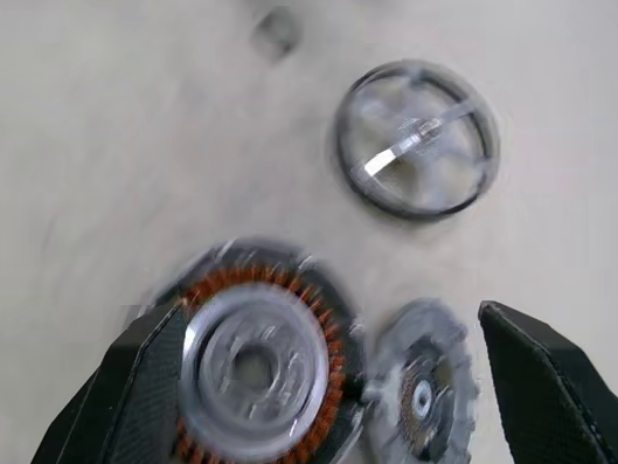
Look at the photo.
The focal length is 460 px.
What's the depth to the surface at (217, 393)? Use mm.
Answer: 140 mm
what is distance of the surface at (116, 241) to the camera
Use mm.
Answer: 157 mm
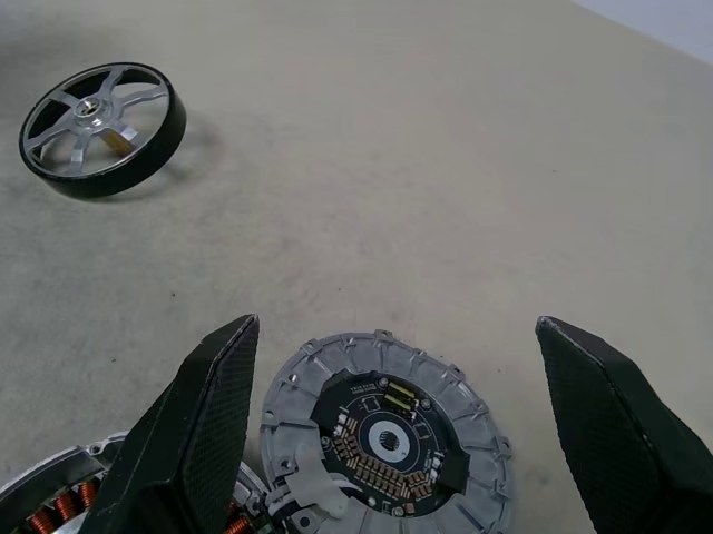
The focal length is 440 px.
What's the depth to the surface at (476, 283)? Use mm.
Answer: 211 mm
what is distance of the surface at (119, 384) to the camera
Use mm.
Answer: 163 mm
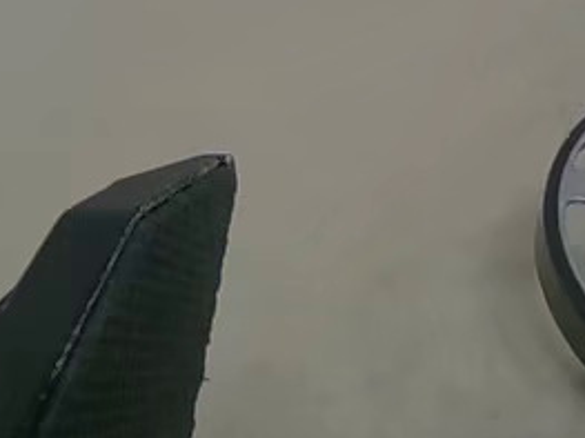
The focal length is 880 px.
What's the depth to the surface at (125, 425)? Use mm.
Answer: 74 mm
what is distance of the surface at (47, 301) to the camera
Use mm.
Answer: 71 mm
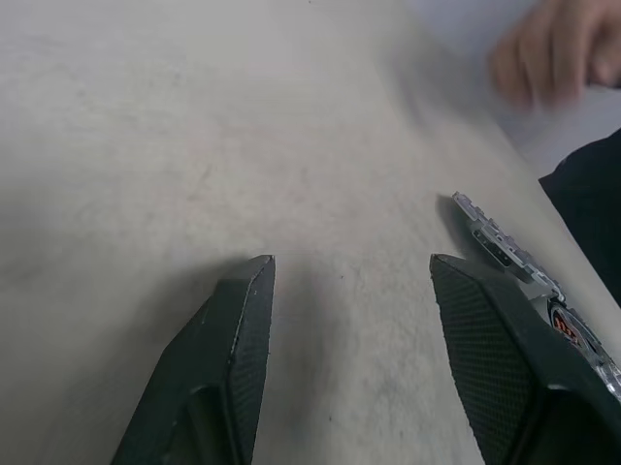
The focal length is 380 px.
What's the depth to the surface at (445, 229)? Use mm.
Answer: 205 mm
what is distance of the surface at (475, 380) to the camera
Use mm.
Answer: 76 mm
